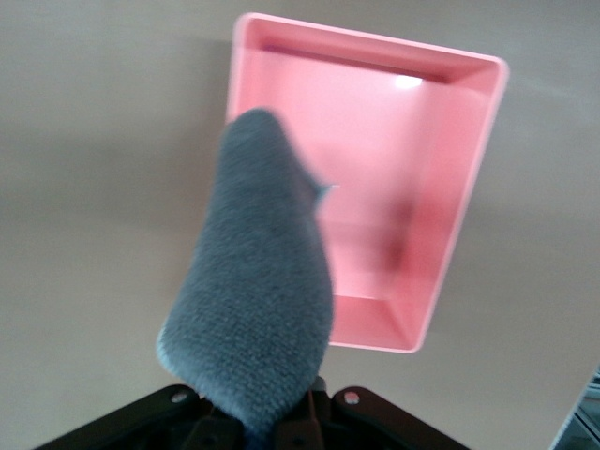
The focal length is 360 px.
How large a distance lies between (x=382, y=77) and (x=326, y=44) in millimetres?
95

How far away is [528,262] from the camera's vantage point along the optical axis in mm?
506

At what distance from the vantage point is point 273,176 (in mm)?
164

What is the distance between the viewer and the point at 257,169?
0.17 meters

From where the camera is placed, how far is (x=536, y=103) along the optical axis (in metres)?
0.43

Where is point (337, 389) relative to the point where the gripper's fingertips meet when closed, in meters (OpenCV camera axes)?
(0.066, 0.199, 0.410)

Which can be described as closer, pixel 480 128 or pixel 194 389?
pixel 194 389

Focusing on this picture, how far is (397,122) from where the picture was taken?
435 millimetres

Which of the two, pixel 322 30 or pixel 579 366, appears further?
pixel 579 366

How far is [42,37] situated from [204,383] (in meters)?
0.46

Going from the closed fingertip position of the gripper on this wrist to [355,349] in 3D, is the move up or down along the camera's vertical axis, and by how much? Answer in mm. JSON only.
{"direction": "down", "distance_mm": 126}

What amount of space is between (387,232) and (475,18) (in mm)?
266

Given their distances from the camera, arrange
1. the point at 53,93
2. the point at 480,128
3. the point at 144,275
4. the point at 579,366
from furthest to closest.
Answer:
the point at 579,366
the point at 144,275
the point at 53,93
the point at 480,128

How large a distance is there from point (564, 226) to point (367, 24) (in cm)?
37.3

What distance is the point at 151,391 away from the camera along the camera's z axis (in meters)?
0.56

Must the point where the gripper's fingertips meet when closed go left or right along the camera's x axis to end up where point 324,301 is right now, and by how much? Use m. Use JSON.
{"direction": "right", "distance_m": 0.019}

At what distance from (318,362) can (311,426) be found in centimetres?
2.7

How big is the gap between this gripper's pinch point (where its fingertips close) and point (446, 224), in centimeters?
28.9

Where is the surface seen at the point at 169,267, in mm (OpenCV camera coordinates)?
(-181, 56, 493)

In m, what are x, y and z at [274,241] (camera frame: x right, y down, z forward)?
(-0.011, 0.006, 0.139)

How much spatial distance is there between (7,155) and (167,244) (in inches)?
8.43

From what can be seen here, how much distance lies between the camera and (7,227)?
0.47m

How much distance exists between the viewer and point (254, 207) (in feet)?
0.49

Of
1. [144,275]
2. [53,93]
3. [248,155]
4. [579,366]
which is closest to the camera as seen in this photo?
[248,155]

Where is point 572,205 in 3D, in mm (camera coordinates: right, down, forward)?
(360, -28, 479)

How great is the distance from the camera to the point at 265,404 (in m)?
0.10

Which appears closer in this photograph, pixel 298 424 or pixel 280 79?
pixel 298 424
